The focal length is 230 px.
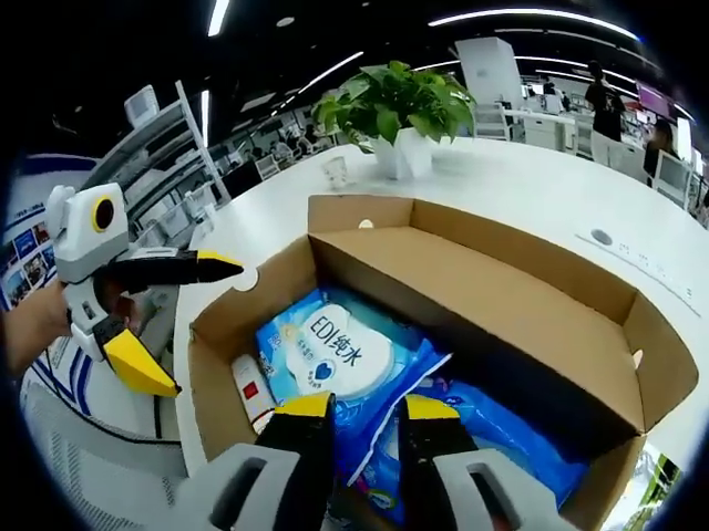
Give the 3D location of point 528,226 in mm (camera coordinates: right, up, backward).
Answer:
(241, 85, -276)

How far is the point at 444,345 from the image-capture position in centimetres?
12.8

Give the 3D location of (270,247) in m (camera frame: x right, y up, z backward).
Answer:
(-0.194, 0.077, -0.456)

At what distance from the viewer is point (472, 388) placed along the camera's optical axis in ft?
0.355

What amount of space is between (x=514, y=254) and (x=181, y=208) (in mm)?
2318

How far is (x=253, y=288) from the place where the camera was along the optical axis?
0.205 m

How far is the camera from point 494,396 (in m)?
0.100

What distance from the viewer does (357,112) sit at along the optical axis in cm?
40.4

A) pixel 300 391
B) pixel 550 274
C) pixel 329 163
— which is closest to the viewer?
pixel 300 391

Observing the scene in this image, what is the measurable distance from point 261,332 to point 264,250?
28.9 cm

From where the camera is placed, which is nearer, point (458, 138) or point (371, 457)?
point (371, 457)

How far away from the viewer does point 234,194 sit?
2121 millimetres

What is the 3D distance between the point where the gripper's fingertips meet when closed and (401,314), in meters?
0.046

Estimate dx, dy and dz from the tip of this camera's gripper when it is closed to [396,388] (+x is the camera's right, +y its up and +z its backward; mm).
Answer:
(6, -1, 11)

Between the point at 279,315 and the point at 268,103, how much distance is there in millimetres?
6552

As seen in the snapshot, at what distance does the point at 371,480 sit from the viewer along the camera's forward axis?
8.7 centimetres

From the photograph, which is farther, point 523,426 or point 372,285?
point 372,285

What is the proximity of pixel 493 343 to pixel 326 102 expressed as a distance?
576 mm

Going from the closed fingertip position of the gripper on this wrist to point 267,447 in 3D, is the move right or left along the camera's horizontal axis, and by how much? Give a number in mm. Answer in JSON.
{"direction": "left", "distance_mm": 45}

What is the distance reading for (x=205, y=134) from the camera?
3793 mm

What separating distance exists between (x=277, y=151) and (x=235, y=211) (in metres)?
5.001

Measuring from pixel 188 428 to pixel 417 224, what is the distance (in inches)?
15.68

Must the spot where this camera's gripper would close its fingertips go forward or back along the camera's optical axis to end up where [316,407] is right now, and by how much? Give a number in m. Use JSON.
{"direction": "back", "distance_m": 0.038}

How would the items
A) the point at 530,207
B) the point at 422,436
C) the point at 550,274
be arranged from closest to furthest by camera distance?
the point at 422,436, the point at 550,274, the point at 530,207

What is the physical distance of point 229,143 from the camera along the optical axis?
4.301m

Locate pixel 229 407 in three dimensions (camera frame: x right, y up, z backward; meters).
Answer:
(-0.106, -0.098, -0.144)

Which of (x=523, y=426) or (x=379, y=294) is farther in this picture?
(x=379, y=294)
